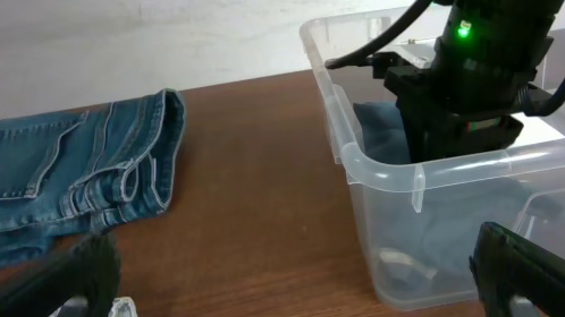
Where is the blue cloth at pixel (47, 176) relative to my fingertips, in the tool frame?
255 mm to the left; 146 mm down; 231 mm forward.

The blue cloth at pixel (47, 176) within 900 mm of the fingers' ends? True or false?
True.

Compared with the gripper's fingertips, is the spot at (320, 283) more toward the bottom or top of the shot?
Bottom.

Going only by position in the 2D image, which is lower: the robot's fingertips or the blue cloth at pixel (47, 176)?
The robot's fingertips.

